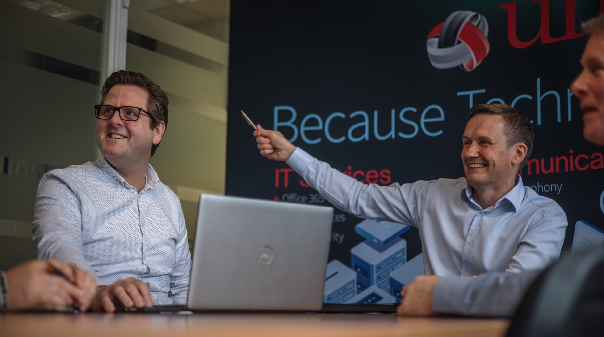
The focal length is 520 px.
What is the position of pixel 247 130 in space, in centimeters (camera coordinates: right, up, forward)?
(-41, 28, 388)

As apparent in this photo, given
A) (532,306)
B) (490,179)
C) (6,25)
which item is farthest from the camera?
(6,25)

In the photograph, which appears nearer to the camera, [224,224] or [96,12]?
[224,224]

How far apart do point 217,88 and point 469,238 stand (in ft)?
8.11

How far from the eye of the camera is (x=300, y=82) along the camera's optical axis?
379cm

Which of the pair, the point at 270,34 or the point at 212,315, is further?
the point at 270,34

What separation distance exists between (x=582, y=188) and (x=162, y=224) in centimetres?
218

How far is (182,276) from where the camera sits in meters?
2.29

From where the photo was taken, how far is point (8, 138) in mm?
2936

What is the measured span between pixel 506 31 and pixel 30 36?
2816mm

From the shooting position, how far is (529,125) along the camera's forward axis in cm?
257

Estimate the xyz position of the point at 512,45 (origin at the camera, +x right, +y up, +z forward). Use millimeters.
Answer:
(1250, 726, 3109)

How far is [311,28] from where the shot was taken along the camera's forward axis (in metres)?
3.84

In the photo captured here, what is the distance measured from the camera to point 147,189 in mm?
2279

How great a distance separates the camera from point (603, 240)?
244 cm

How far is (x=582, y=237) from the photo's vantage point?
2.79 metres

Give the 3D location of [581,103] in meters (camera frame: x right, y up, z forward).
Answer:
(0.79, 0.19, 1.49)

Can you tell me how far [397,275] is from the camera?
10.8 ft

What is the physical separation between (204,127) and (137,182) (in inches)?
70.7

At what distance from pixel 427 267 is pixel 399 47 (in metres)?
1.61

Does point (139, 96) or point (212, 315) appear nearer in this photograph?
point (212, 315)

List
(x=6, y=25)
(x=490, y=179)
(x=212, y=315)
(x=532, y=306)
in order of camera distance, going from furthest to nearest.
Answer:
(x=6, y=25) > (x=490, y=179) > (x=212, y=315) > (x=532, y=306)

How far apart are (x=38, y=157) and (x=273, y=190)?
4.97 feet
